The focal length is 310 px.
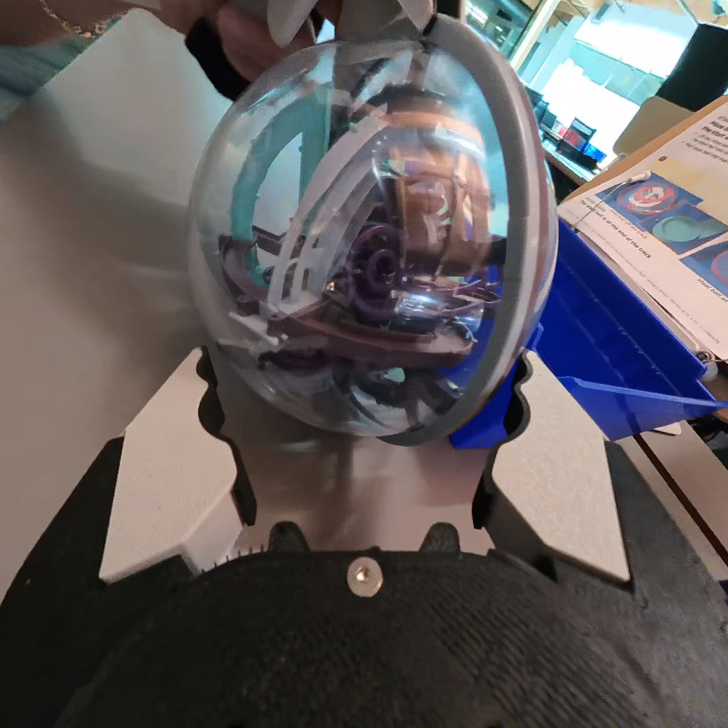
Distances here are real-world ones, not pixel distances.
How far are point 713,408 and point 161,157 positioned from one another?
491 millimetres

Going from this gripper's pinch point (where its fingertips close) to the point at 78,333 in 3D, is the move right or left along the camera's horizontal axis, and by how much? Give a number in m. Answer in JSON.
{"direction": "left", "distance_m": 0.150}

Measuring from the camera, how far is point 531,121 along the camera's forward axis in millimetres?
85

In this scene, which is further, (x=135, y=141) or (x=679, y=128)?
(x=679, y=128)

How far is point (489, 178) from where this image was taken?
3.50 inches

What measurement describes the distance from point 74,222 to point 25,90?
2174 mm

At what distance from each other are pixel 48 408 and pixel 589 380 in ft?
1.35

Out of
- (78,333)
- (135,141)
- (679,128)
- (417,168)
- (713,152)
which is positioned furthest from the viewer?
(679,128)

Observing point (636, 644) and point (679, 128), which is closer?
point (636, 644)

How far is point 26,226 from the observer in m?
0.18

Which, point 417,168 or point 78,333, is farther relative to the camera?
point 78,333

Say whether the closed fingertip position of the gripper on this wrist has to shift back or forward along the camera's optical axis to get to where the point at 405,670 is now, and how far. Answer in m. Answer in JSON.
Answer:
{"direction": "back", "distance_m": 0.112}

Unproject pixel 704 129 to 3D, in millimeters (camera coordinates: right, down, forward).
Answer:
(371, -256, 332)

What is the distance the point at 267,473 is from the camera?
0.522 ft

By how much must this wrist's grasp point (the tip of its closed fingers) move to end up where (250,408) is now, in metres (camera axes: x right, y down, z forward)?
(-0.065, 0.040, 0.023)

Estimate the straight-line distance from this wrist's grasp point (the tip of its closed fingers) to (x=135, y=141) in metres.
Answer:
0.31

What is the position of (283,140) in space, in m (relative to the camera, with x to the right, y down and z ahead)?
(-0.027, -0.075, 0.102)

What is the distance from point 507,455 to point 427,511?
127 mm

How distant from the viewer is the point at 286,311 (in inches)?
3.98

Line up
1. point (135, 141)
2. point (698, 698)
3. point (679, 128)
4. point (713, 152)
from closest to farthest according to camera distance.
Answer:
point (698, 698)
point (135, 141)
point (713, 152)
point (679, 128)

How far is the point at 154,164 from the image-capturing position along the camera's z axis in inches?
10.57

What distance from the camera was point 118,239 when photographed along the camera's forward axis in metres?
0.21

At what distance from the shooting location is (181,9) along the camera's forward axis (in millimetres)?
161

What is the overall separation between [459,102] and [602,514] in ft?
0.38

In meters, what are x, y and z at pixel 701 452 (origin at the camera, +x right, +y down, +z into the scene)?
(0.432, 0.114, 0.391)

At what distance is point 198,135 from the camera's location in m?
0.33

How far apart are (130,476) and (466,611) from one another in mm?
74
